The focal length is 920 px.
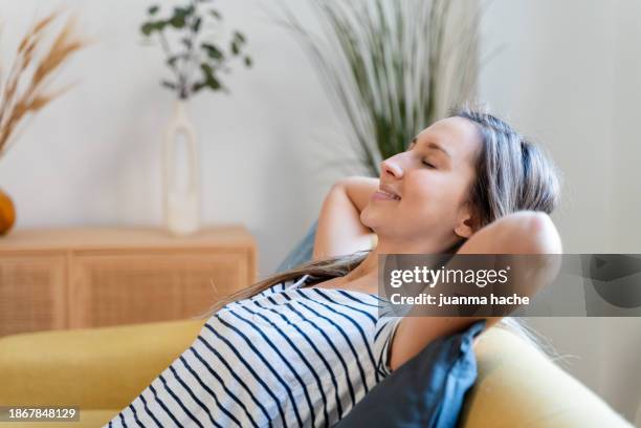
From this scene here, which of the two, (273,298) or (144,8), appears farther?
(144,8)

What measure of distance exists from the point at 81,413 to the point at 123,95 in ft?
5.77

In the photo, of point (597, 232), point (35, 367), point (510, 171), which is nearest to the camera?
point (510, 171)

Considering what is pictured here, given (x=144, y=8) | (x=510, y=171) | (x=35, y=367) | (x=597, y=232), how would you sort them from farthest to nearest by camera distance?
1. (x=144, y=8)
2. (x=597, y=232)
3. (x=35, y=367)
4. (x=510, y=171)

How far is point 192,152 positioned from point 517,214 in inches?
89.1

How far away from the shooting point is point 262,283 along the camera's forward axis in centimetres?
180

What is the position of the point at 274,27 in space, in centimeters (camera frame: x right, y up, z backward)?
(-17, 70, -345)

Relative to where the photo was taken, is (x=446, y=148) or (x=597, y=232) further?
(x=597, y=232)

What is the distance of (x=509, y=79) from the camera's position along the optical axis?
3068 millimetres

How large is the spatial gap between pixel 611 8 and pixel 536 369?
1.84m

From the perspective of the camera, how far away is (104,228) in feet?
11.3

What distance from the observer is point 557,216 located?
2920 mm

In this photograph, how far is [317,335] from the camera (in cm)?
147

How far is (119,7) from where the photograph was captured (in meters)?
3.38

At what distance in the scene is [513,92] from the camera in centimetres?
307

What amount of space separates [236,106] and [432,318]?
2411mm

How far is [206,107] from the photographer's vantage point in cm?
348

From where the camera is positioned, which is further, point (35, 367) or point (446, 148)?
point (35, 367)

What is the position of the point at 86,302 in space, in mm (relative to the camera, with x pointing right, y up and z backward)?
(-794, -300, -3113)

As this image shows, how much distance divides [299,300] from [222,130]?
1.97 meters

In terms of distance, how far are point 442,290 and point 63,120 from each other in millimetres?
2553

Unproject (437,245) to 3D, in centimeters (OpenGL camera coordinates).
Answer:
(20, -5, -157)

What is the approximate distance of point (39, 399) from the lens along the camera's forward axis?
1959 millimetres
